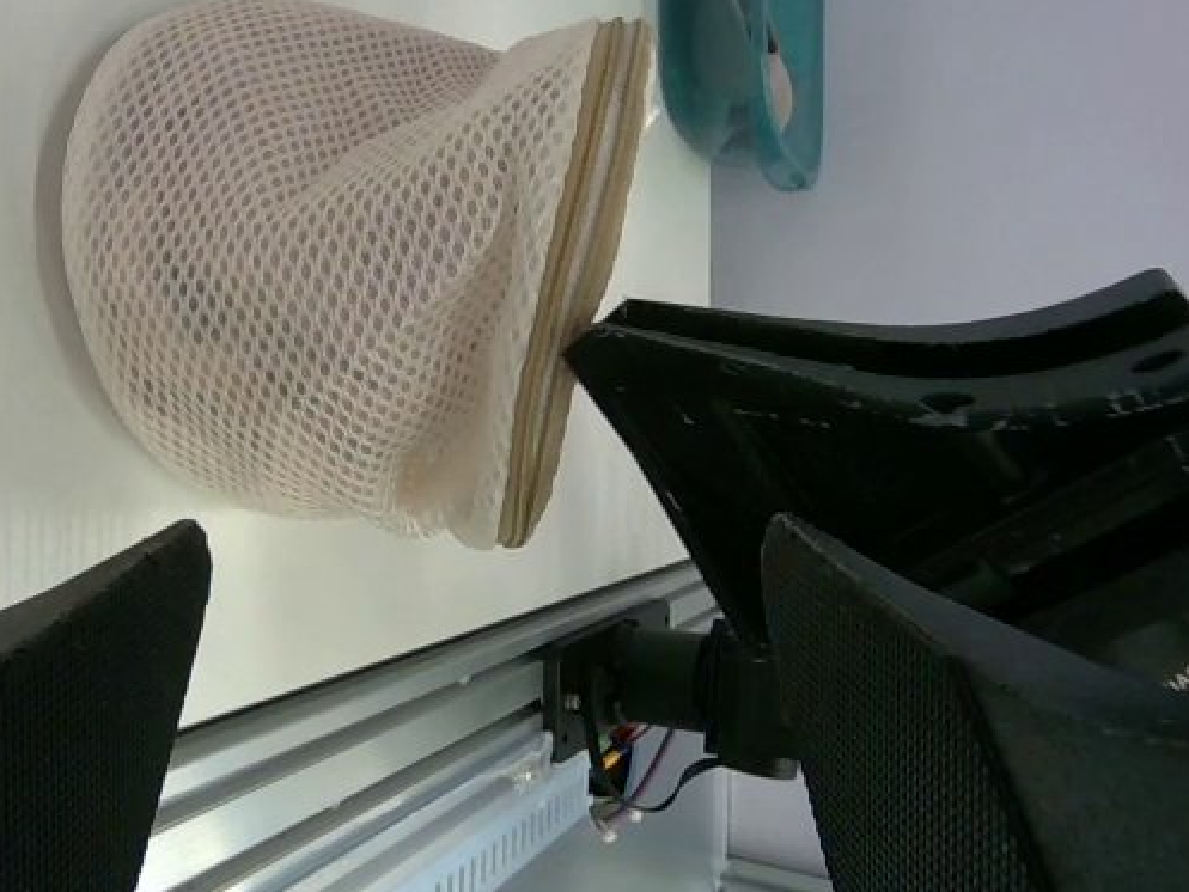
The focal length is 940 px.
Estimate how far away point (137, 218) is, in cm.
25.0
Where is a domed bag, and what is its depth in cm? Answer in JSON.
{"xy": [343, 221], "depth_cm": 23.4}
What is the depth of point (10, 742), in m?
0.088
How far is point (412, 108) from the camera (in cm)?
27.3
